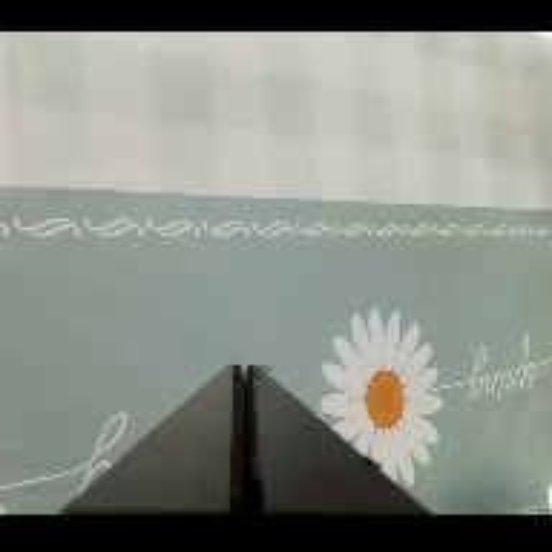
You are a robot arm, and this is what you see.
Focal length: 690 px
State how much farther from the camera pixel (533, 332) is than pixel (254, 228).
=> 186 millimeters
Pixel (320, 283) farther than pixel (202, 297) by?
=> 60 millimeters
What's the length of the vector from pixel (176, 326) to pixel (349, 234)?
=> 146 millimeters
